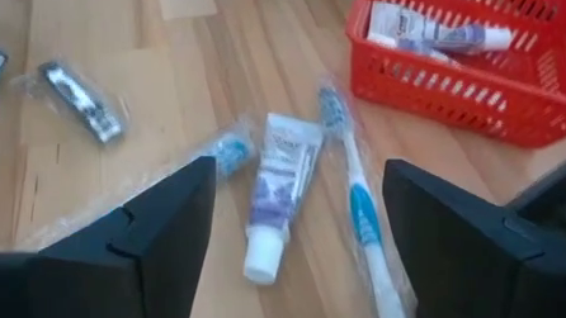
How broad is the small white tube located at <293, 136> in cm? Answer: Probably around 2.4 cm.
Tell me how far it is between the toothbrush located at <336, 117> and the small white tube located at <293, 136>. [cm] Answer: roughly 2.9 cm
